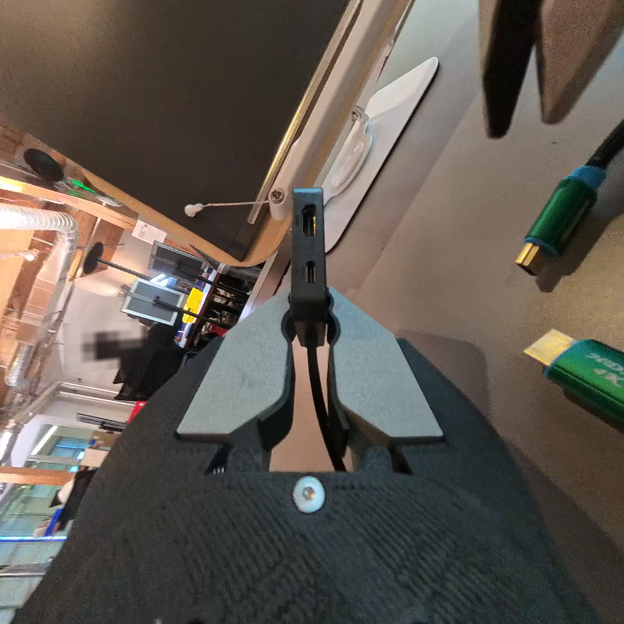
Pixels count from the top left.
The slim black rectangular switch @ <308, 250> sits 9.9 centimeters from the camera.
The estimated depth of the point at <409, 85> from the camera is 28.9 centimeters.
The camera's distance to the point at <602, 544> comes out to 7.6 centimeters.
